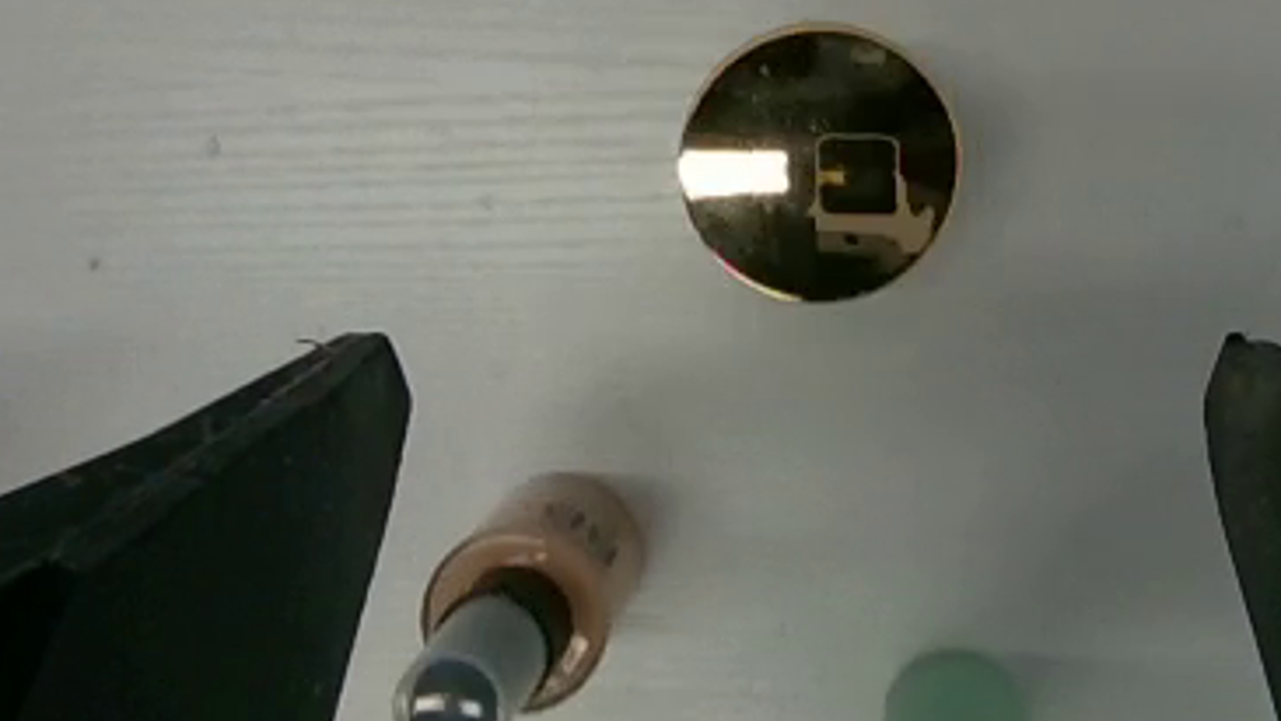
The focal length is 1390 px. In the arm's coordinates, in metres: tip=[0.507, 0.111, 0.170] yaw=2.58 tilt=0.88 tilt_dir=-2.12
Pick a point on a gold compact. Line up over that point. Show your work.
Gold compact: pixel (820, 162)
Where the gripper would land: (817, 288)
Gap right in the image ≈ 0.001 m
Gap up in the image ≈ 0.025 m
Image right, in the arm's axes = (cos(yaw), sin(yaw)) = (cos(2.58), sin(2.58)) = (-0.846, 0.533)
Image up, in the arm's axes = (-sin(yaw), cos(yaw)) = (-0.533, -0.846)
Move = gap right × image right + gap up × image up = 0.001 × (-0.846, 0.533) + 0.025 × (-0.533, -0.846) = (-0.014, -0.021) m
Goal = tip + move = (0.507, 0.111) + (-0.014, -0.021) = (0.493, 0.090) m
Length of the move = √((-0.014)² + (-0.021)²) = 0.025 m
Lined up to begin with (within 0.02 m)? 0.025 ≥ 0.02, so no
